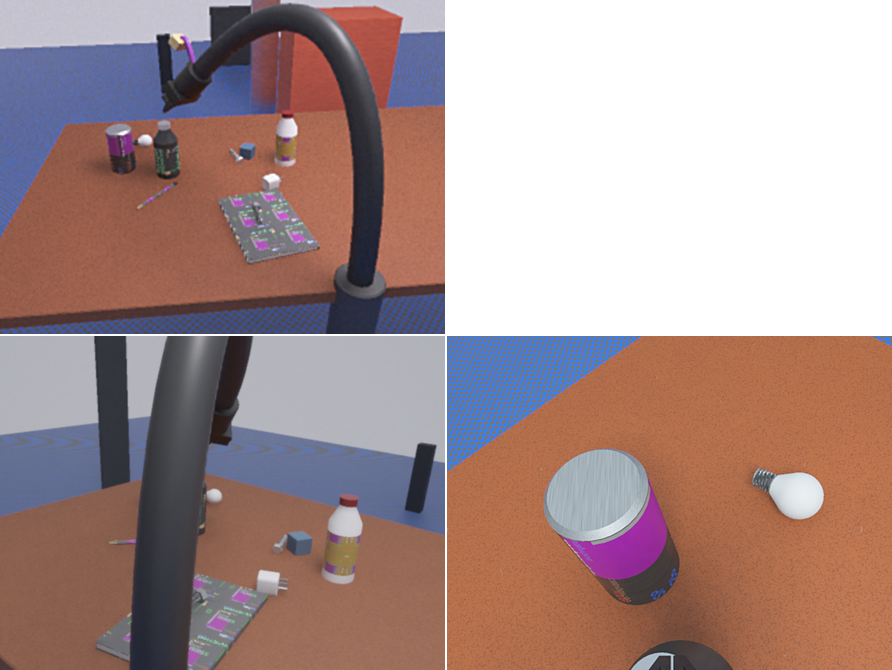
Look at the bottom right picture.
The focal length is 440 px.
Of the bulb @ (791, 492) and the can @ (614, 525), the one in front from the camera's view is the can.
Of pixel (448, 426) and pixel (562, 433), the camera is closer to pixel (562, 433).
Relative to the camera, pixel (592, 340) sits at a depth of 168.1 cm.
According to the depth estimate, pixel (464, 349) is 180.2 cm from the camera.
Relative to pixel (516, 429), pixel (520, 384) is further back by 114.2 cm.
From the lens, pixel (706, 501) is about 38.9 cm away.
